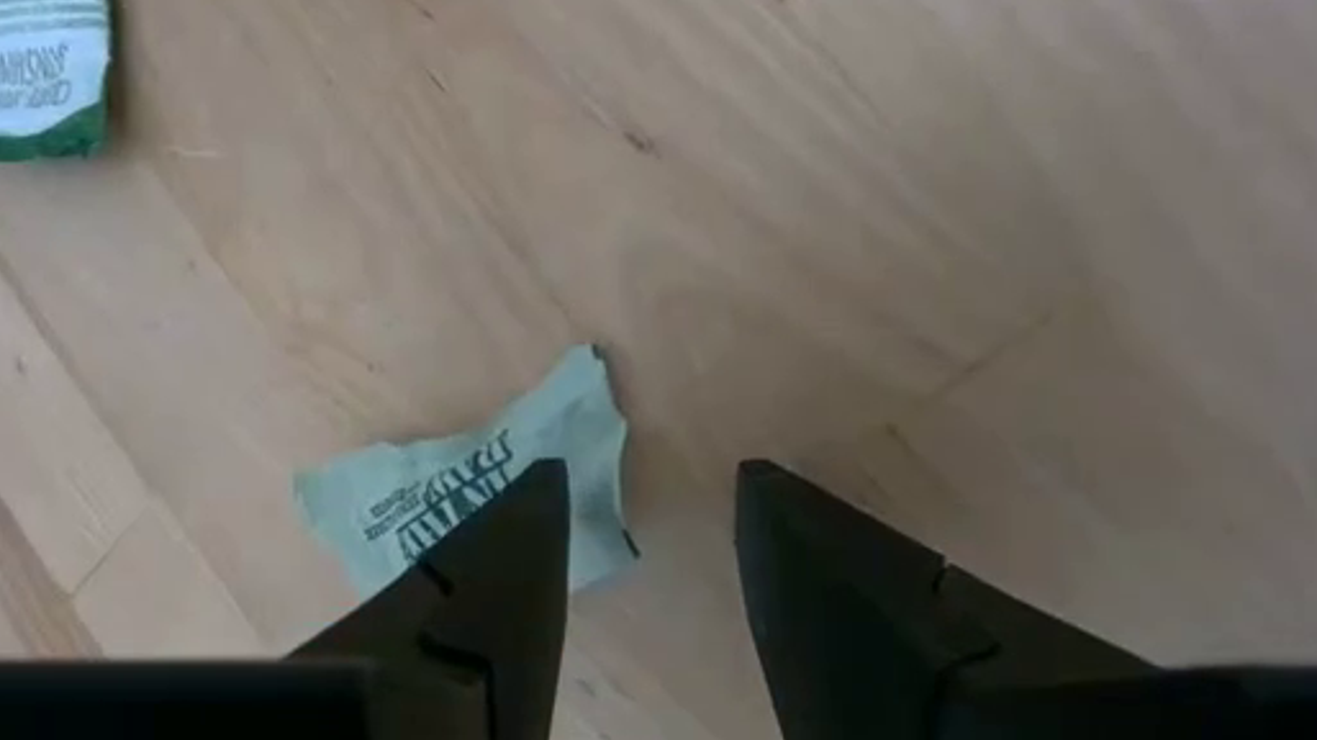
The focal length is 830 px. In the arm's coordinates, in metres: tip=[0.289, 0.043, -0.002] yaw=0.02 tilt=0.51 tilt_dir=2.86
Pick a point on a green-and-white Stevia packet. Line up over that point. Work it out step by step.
Green-and-white Stevia packet: at (3, 98)
Where the gripper would land: (661, 479)
Gap right in the image ≈ -0.125 m
Gap up in the image ≈ 0.054 m
Image right, in the arm's axes = (cos(yaw), sin(yaw)) = (cos(0.02), sin(0.02)) = (1.000, 0.020)
Image up, in the arm's axes = (-sin(yaw), cos(yaw)) = (-0.020, 1.000)
Move = gap right × image right + gap up × image up = -0.125 × (1.000, 0.020) + 0.054 × (-0.020, 1.000) = (-0.126, 0.051) m
Goal = tip + move = (0.289, 0.043) + (-0.126, 0.051) = (0.163, 0.094) m
Length of the move = √((-0.126)² + 0.051²) = 0.136 m
Lined up before the move (within 0.02 m)? 0.136 ≥ 0.02, so no
